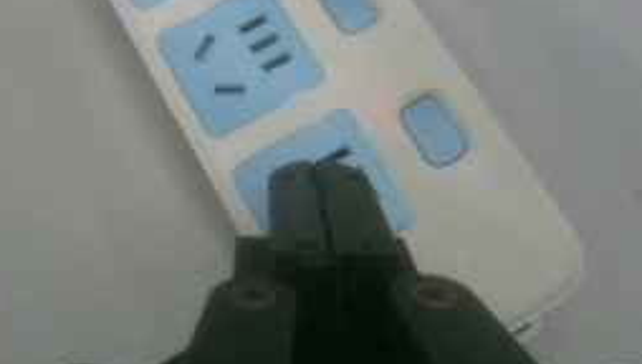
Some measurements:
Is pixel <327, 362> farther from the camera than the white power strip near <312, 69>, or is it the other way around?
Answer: white power strip near <312, 69>
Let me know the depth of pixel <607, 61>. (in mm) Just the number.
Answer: 182
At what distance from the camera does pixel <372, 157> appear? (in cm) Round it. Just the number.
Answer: 14
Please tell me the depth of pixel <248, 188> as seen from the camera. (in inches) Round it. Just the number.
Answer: 5
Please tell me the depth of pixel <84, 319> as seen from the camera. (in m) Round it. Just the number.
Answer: 0.15
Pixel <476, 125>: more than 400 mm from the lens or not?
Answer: no
